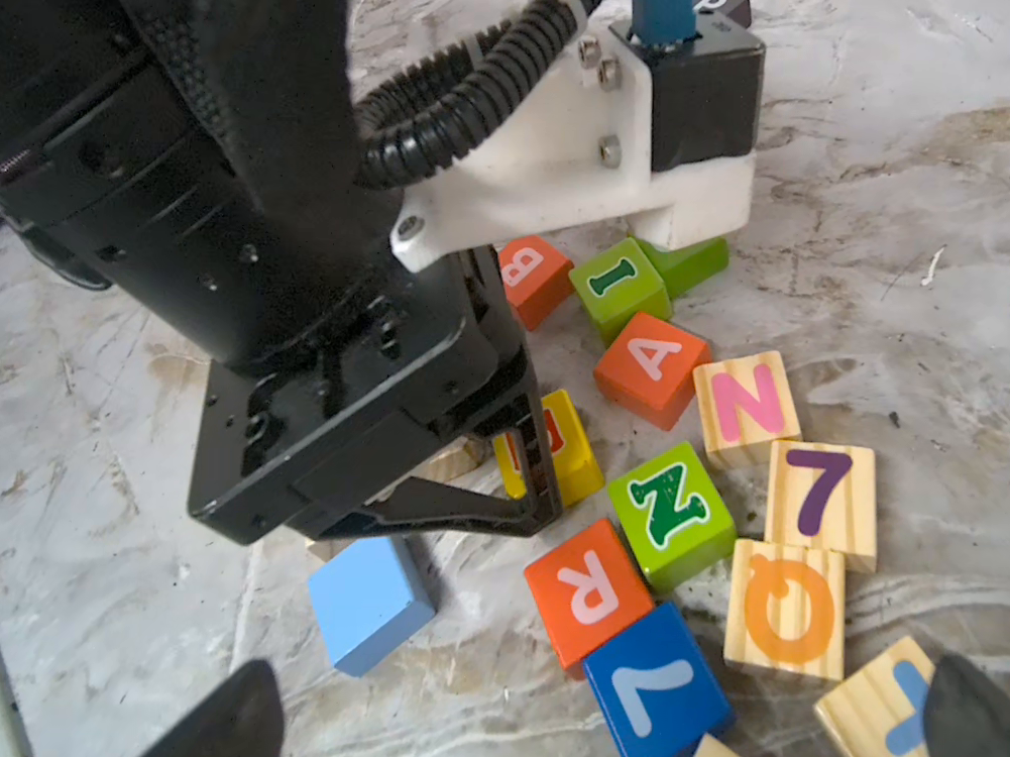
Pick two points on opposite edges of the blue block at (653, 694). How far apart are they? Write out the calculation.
Physical size ≈ 2.9 cm
Opposite edges: (607, 720), (707, 665)
Apparent size = √((707 − 607)² + (720 − 665)²) = 114 px
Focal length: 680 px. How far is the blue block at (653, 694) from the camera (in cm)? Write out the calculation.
Distance from the camera = focal length × physical size / apparent size = 680 × 2.9 / 114 = 17.3 cm
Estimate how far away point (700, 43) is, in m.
0.153
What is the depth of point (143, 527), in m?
0.265
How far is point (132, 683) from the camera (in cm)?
22.7
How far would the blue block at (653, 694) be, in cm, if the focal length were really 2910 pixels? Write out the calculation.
Distance from the camera = focal length × physical size / apparent size = 2910 × 2.9 / 114 = 74.0 cm
